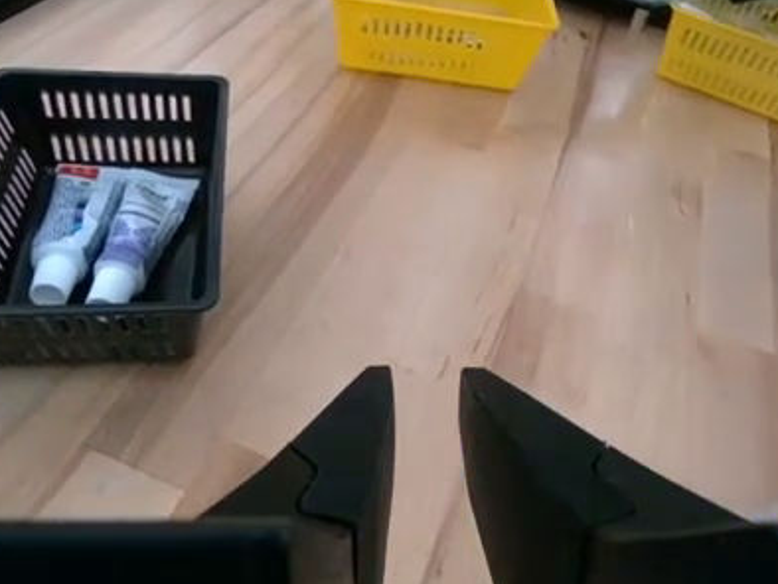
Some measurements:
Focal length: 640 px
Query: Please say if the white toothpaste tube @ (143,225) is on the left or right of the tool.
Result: left
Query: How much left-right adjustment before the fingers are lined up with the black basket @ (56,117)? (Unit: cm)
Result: left by 17.3
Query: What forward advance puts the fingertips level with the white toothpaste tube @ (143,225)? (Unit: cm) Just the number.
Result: 19.1
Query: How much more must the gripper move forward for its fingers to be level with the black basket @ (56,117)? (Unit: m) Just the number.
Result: 0.241
